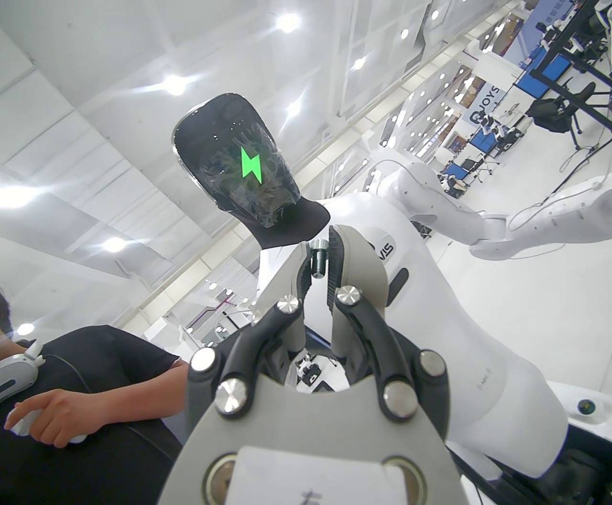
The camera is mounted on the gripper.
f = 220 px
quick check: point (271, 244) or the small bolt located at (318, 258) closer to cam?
The small bolt located at (318, 258).
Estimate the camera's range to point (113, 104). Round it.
7 ft.
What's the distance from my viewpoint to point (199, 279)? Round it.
12 ft.
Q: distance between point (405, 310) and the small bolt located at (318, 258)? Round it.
1 ft.
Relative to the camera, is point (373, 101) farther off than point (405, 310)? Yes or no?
Yes.
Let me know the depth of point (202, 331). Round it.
14 ft.
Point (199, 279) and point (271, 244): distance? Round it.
13 ft.
